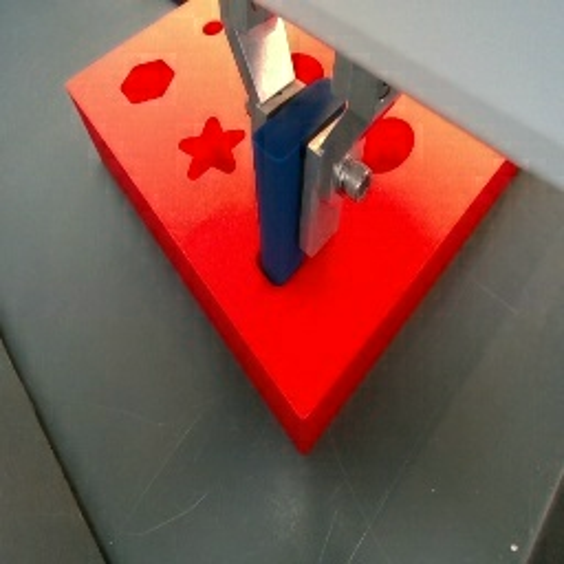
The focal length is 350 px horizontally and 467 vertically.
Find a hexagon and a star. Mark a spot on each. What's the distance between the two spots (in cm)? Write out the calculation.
Hexagon: pixel (146, 80), depth ≈ 22.9 cm
Star: pixel (214, 146), depth ≈ 19.3 cm
Offset across the image ≈ 6.9 cm
Depth offset = 22.9 - 19.3 = 3.6 cm
Total distance = √(offset across the image² + depth offset²) = √(6.9² + 3.6²) = 7.8 cm
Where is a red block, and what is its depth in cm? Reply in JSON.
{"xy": [307, 344], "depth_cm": 14.0}
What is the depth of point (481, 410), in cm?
17.1
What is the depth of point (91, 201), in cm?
25.1
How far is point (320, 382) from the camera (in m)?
0.134
